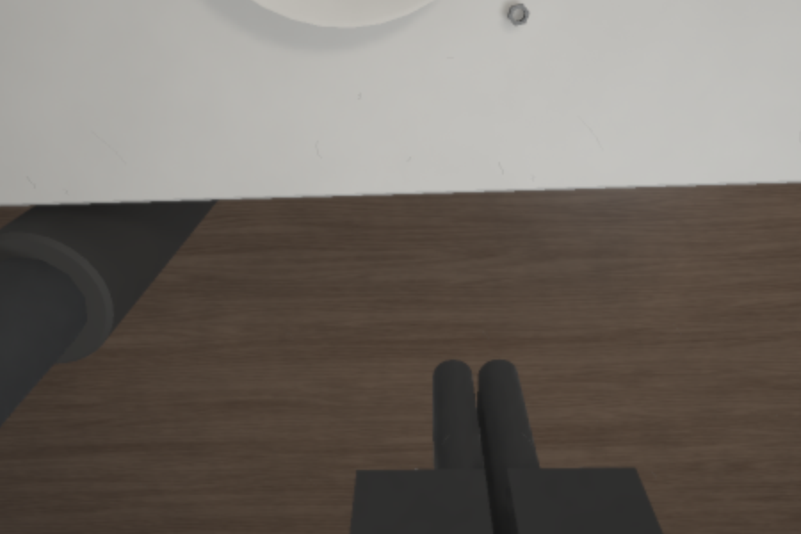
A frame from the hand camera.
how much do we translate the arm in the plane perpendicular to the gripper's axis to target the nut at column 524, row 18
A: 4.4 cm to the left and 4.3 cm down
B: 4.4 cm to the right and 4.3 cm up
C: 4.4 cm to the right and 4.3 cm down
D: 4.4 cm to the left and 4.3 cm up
B
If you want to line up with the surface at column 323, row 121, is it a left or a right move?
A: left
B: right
A
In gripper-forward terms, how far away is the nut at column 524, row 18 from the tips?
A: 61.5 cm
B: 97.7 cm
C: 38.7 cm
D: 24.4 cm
D
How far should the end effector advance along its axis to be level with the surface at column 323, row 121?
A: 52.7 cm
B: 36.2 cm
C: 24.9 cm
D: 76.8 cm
C
